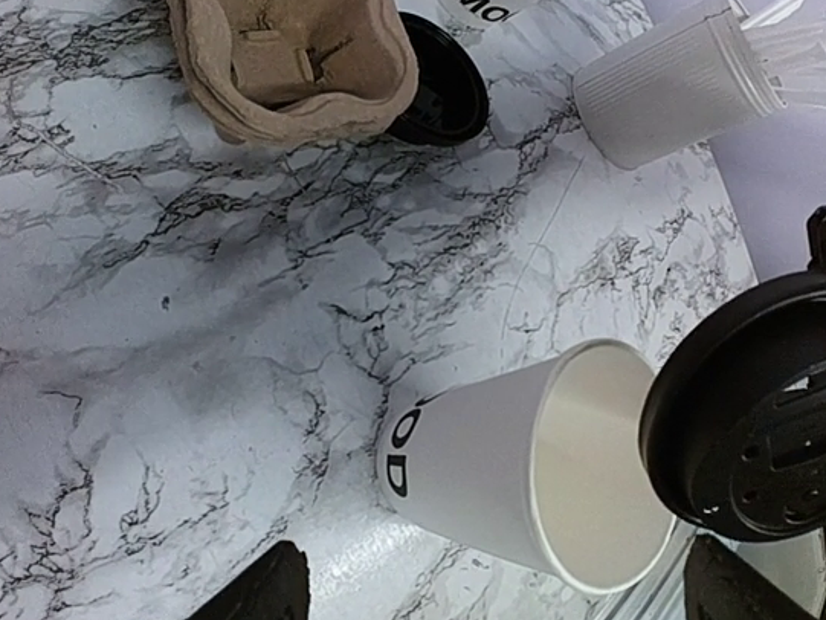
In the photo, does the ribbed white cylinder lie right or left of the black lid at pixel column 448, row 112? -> right
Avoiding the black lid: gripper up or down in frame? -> down
